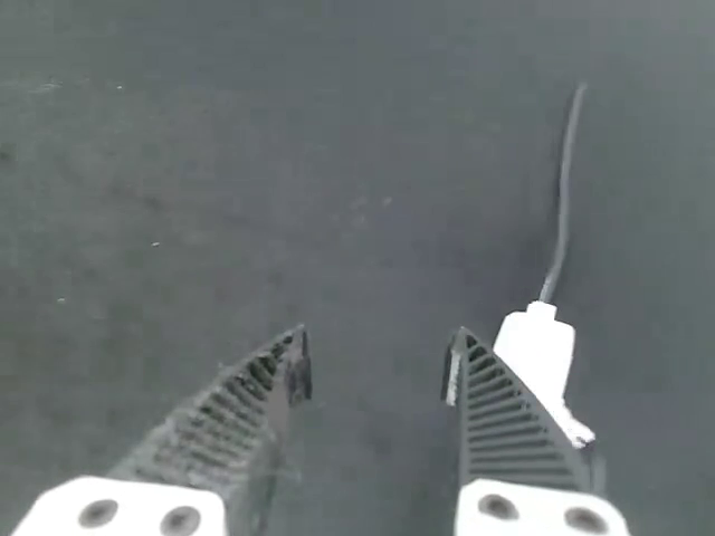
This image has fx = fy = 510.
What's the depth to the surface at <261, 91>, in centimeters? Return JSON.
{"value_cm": 24.5}
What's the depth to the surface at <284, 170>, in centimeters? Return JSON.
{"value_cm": 24.3}
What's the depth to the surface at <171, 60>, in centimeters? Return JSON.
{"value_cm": 24.1}
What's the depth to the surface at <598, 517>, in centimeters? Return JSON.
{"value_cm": 7.3}
